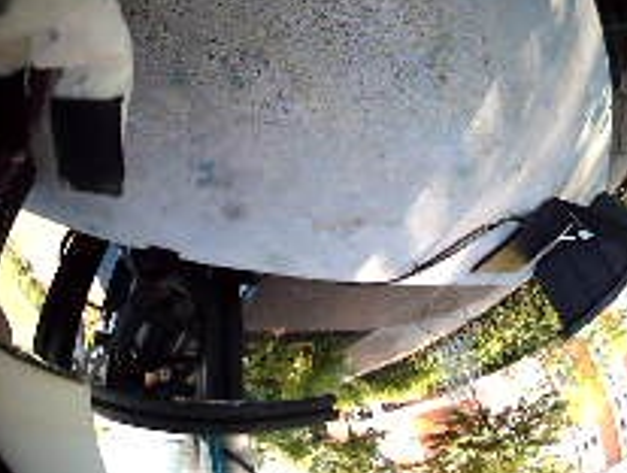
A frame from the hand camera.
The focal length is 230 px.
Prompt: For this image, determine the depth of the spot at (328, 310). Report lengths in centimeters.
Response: ~166.2 centimeters

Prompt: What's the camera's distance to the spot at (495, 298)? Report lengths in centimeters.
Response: ~293.2 centimeters

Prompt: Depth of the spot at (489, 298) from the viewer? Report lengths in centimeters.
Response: ~278.8 centimeters

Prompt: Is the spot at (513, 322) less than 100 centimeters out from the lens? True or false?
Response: false

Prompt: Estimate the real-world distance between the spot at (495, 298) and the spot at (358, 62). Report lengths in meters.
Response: ~4.159 meters

